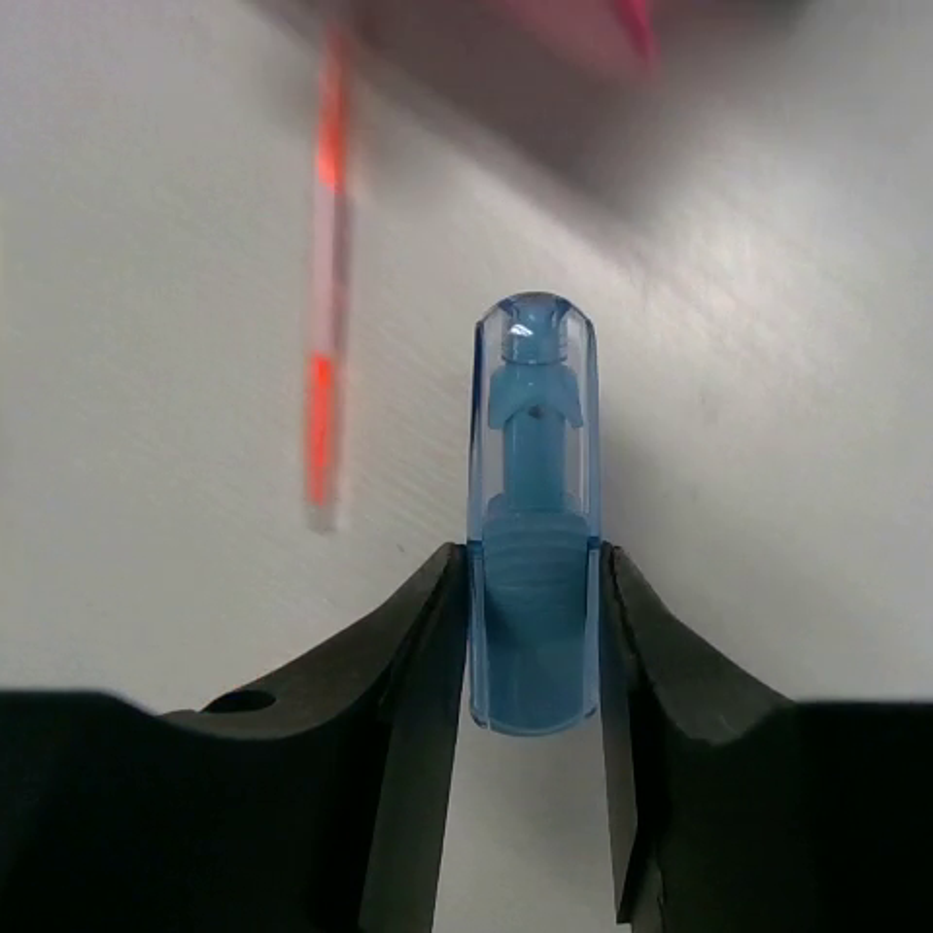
Input: In the real world, how long is the blue marker?
(a) 20.0 inches (b) 5.8 inches (c) 10.8 inches (d) 3.1 inches
Output: d
Input: What would you say the width of the blue marker is?
(a) 0.9 inches (b) 1.8 inches (c) 0.5 inches (d) 3.6 inches
Output: a
